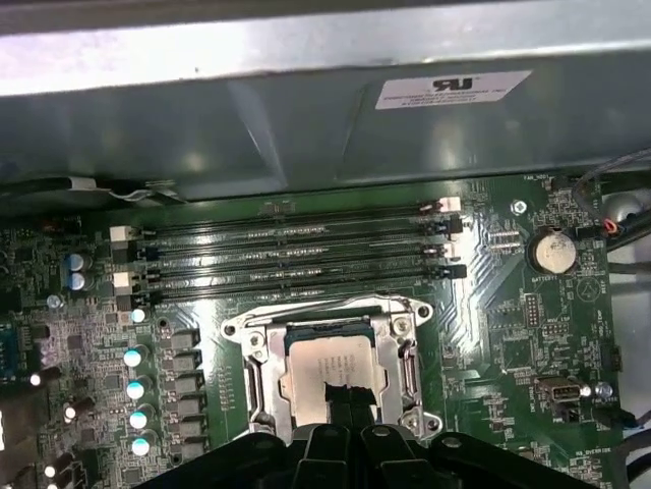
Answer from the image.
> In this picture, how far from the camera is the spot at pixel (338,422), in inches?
That's 5.2 in.
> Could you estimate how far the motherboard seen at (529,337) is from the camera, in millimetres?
I'd say 201 mm.
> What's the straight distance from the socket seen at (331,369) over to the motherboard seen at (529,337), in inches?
roughly 4.0 in
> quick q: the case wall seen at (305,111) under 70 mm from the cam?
No
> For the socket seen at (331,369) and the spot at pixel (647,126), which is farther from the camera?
The socket seen at (331,369), by depth.
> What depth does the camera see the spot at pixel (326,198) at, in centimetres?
19.7 cm from the camera.
